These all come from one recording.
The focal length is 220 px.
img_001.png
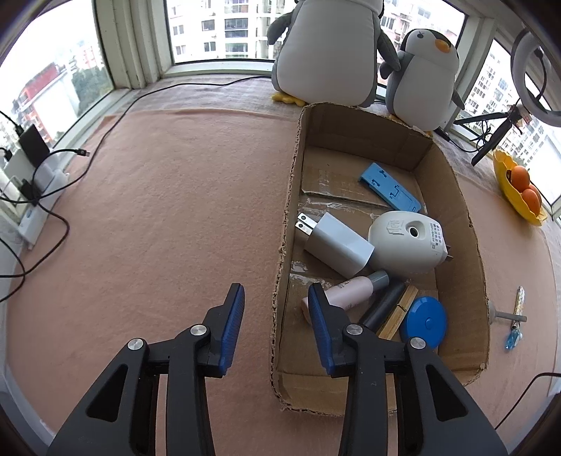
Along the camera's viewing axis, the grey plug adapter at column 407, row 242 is 13.9 centimeters out.
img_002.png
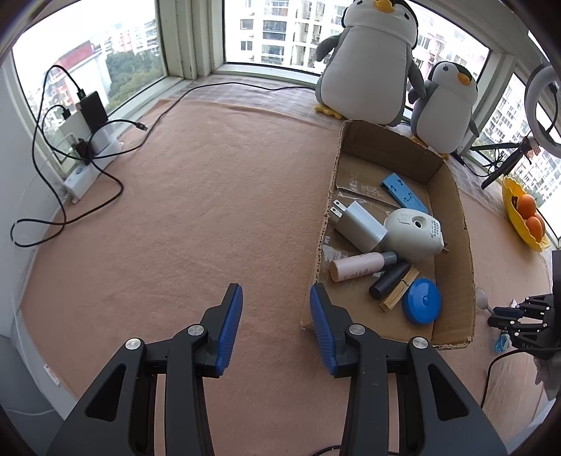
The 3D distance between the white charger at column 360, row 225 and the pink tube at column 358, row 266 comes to 3.9 centimeters.
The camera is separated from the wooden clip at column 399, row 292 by 18.1 centimeters.
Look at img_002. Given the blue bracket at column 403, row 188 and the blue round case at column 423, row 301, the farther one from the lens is the blue bracket.
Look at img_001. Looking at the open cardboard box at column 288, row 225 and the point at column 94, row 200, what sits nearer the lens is the open cardboard box at column 288, row 225.
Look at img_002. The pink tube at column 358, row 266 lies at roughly 18.5 centimeters from the camera.
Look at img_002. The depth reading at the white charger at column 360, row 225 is 19.4 centimeters.
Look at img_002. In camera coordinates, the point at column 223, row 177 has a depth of 25.9 centimeters.
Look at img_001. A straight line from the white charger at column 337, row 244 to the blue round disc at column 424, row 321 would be 10.4 centimeters long.
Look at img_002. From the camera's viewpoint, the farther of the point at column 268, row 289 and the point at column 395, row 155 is the point at column 395, row 155.
